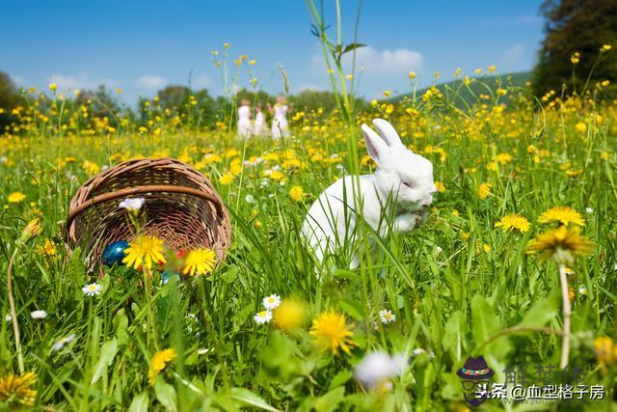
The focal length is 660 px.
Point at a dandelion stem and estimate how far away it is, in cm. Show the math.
Position in the image: (13, 310)
Endpoints: (17, 243), (19, 372)
Size in the image = sqrt((19 - 17)**2 + (372 - 243)**2) = 129 px
Physical size ~ 17.0 cm
Distance from the camera = focal length * physical size / size in the image = 660 * 17.0 / 129 = 87.0 cm
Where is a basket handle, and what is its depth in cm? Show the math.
Position in the image: (136, 192)
Endpoints: (68, 213), (213, 196)
Size in the image = sqrt((213 - 68)**2 + (213 - 196)**2) = 146 px
Physical size ~ 24.6 cm
Distance from the camera = focal length * physical size / size in the image = 660 * 24.6 / 146 = 111.2 cm
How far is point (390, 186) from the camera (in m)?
1.136
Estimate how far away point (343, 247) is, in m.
1.089
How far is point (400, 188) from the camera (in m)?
1.125
